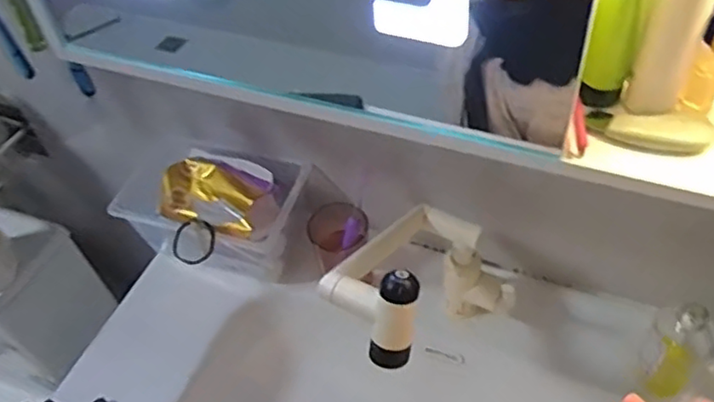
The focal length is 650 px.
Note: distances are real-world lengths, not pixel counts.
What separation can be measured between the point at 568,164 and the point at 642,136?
61 millimetres

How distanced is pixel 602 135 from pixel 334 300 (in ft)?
0.832

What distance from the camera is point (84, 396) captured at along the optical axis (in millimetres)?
776

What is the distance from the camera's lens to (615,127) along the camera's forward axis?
18.85 inches

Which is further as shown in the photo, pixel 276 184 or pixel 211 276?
pixel 211 276

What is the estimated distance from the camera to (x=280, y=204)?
770 mm

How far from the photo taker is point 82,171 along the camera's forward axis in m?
1.219

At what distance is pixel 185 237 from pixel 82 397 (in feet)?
0.720

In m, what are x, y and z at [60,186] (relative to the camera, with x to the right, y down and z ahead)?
(-0.528, -0.025, 1.223)

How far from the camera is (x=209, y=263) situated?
85.9 centimetres

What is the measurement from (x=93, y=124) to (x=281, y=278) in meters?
0.534

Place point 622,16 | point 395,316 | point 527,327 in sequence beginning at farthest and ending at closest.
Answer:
1. point 527,327
2. point 395,316
3. point 622,16

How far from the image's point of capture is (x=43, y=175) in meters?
1.193

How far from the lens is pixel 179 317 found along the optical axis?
841mm

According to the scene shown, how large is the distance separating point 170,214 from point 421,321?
1.076ft

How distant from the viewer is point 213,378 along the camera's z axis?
80.4cm

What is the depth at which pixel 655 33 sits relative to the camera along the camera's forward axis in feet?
1.443

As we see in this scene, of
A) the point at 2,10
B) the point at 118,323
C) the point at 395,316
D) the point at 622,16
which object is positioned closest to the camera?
the point at 622,16

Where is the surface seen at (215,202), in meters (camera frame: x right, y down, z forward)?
(-0.165, 0.002, 0.789)

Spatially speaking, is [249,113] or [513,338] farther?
[249,113]

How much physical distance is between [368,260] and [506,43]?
1.383 ft

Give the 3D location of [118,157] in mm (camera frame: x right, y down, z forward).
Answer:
(-426, -76, 1220)
